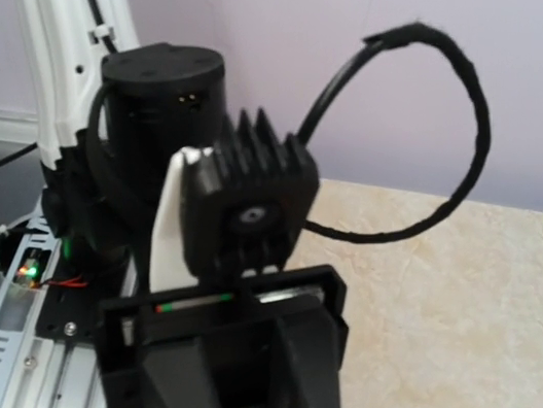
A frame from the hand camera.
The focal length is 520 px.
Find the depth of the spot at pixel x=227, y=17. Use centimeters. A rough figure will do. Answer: 56cm
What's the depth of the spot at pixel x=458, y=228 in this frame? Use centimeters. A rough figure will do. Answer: 64cm
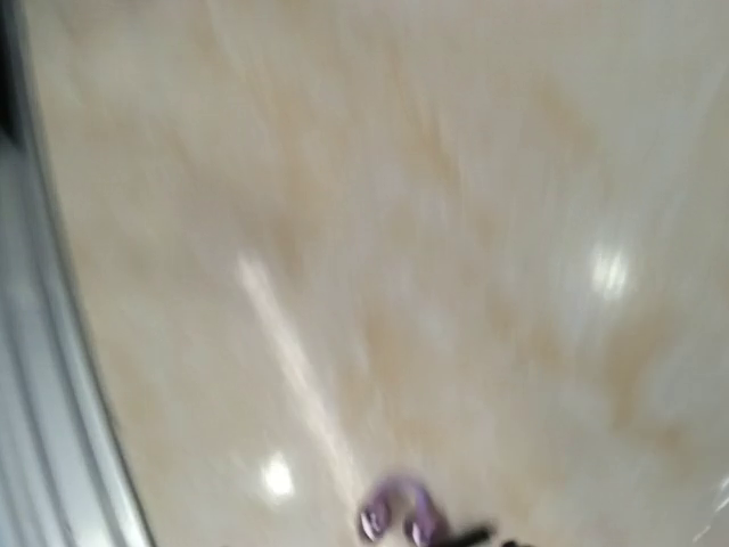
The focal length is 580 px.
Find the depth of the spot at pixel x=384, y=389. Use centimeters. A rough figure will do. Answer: 21cm
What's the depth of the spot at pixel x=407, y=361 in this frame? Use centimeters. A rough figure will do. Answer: 21cm
